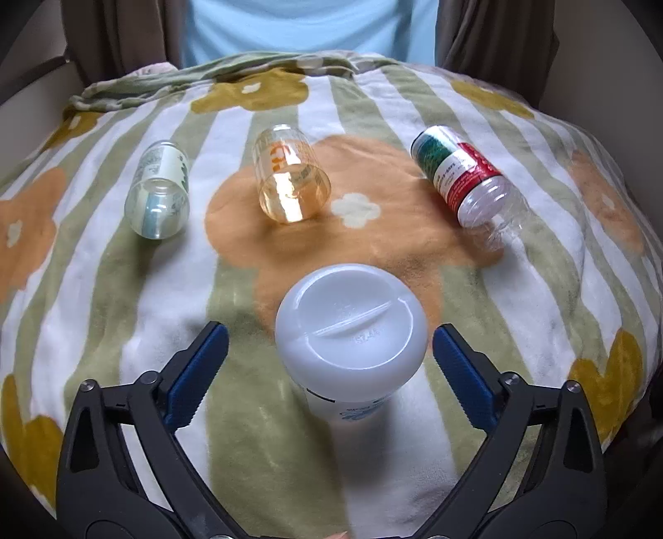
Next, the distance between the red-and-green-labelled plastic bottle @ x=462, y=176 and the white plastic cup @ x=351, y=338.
About 168mm
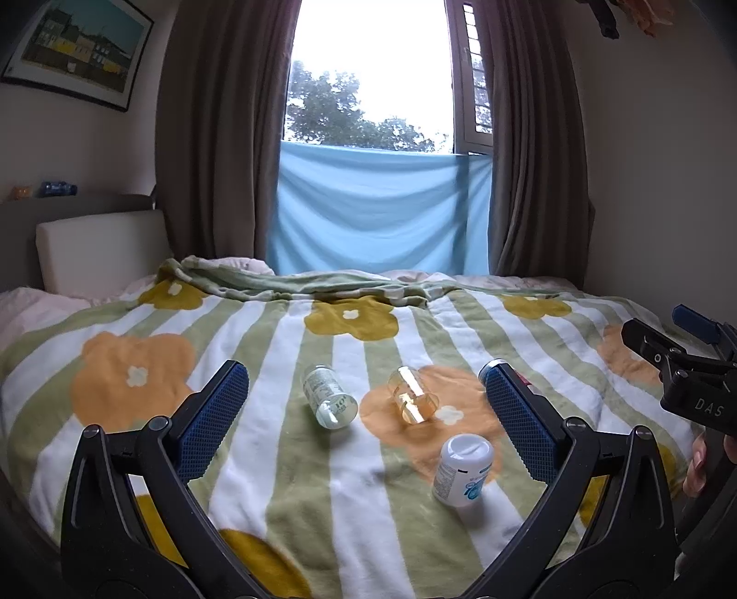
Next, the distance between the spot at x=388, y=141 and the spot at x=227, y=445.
About 1349mm
